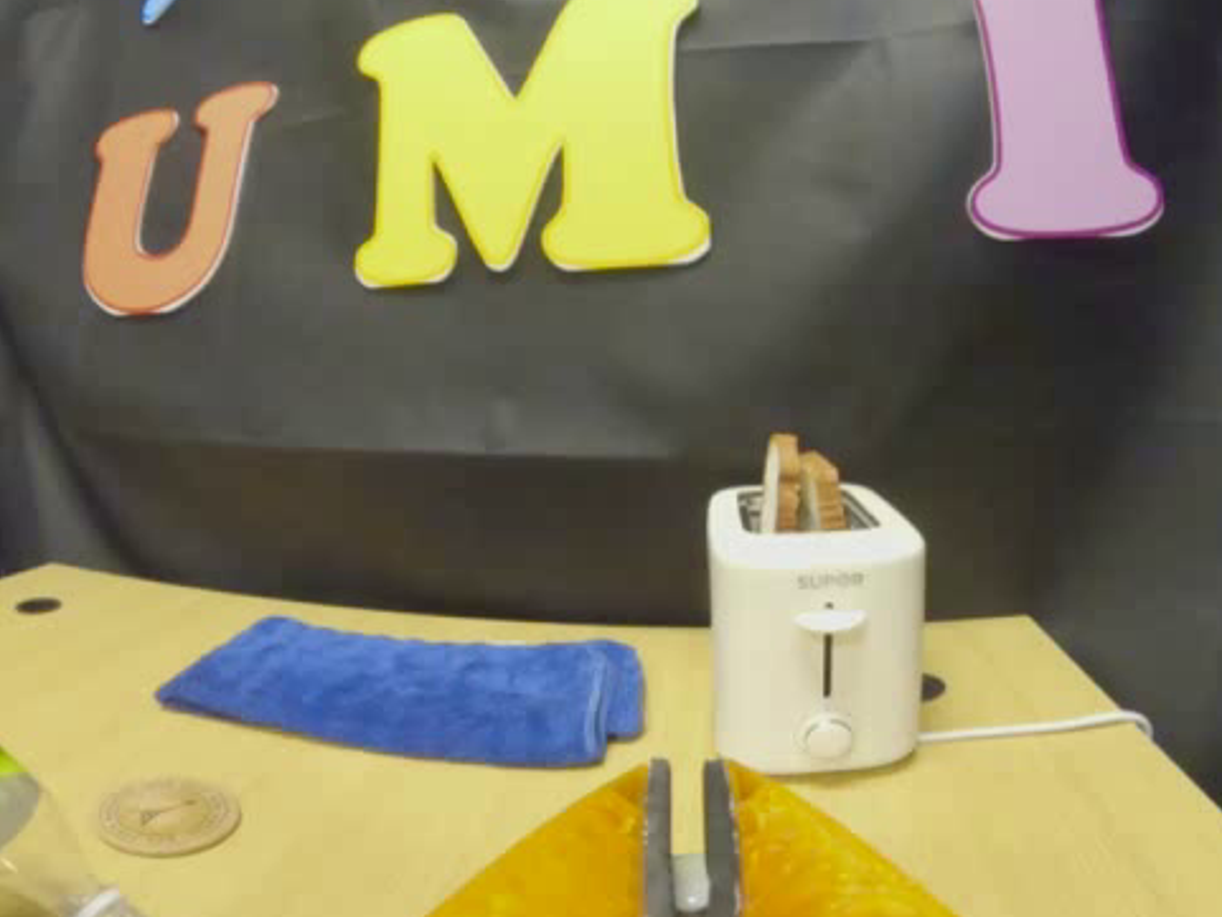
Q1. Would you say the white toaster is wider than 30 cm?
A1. no

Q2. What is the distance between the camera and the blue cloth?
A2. Roughly 50.8 cm.

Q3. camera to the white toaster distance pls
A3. 41.4 cm from the camera.

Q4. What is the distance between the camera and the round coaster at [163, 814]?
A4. The camera is 34.2 cm from the round coaster at [163, 814].

